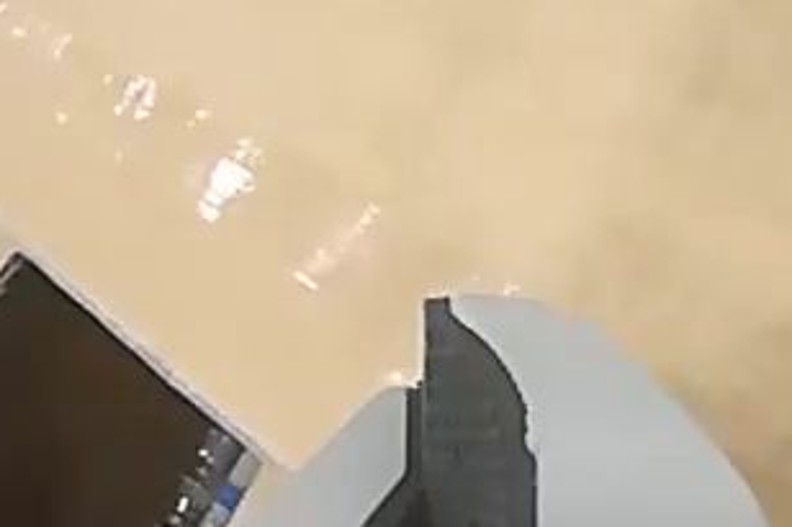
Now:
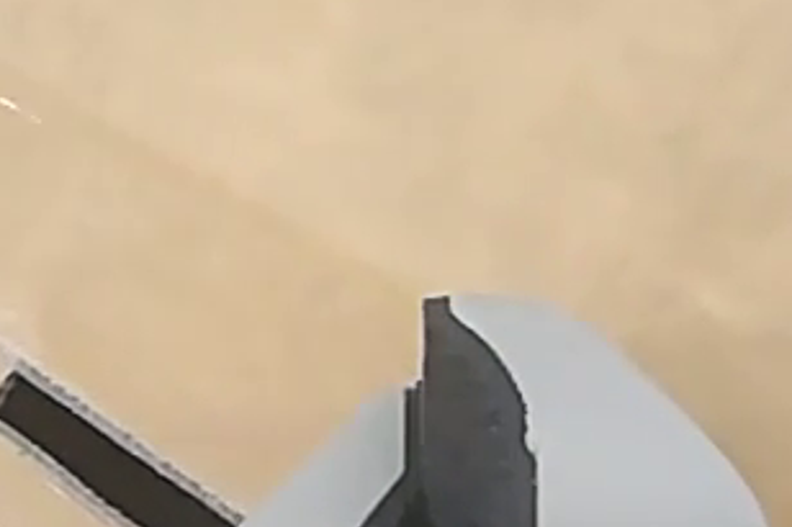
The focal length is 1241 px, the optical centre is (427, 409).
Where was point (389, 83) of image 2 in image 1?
[302, 23]
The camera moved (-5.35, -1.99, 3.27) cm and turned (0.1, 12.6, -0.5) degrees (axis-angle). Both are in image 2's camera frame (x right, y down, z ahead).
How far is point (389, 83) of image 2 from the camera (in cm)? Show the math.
In image 1: (302, 23)
Lens distortion: small
With the camera's turn undone = (302, 23) rotated by (-0.1, -12.6, 0.5) degrees = (19, 5)
Disparity in x = 19 - 389 = -370 px
Pixels from centre = 19 - 427 = -408 px
Depth = (focal length * move right - pixels from centre * move ahead) / disparity = (1241 * (-5.35) - (-408) * 3.27) / (-370) = (-6639.35 - (-1334.16)) / (-370) = -5305.19 / (-370) = 14.3 cm
